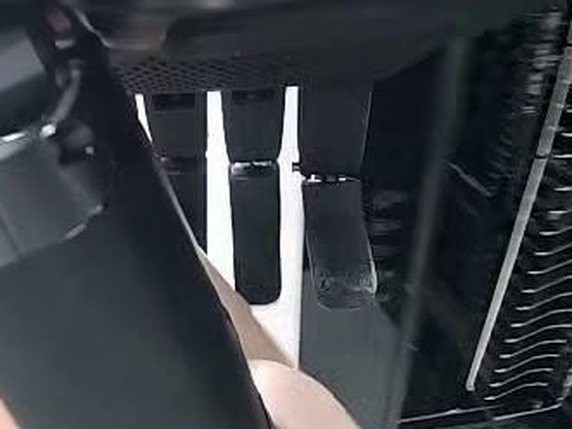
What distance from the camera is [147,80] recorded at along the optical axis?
103 mm

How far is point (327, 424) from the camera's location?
14.9 cm

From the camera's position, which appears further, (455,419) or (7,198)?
(455,419)

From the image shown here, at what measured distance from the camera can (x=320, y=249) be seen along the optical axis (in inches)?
5.95

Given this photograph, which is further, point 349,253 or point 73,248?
point 349,253

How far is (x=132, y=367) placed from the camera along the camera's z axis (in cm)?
7.3

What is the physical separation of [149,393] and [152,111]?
0.086 metres

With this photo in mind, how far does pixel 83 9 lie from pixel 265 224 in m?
0.112

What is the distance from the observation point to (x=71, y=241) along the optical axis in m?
0.062

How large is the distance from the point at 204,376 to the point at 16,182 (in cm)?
4.1

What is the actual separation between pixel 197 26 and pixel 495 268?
49.3 centimetres

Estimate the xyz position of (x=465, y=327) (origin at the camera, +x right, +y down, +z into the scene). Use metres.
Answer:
(0.168, 0.109, 0.545)

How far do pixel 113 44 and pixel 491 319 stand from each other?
538mm

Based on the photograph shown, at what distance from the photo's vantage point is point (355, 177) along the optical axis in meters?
0.159

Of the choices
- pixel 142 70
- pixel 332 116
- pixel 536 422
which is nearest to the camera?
pixel 142 70

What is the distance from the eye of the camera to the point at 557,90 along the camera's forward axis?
0.424m

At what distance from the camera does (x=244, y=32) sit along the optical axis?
0.216 ft

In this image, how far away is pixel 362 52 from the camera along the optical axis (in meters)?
0.079

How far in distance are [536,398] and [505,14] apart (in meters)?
0.639

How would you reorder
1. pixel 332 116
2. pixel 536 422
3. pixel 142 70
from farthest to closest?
pixel 536 422 > pixel 332 116 > pixel 142 70

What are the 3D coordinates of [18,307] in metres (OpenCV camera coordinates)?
(-0.035, 0.012, 0.064)

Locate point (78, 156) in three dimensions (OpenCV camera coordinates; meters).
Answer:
(-0.025, -0.007, 0.061)

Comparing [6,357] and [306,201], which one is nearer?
[6,357]
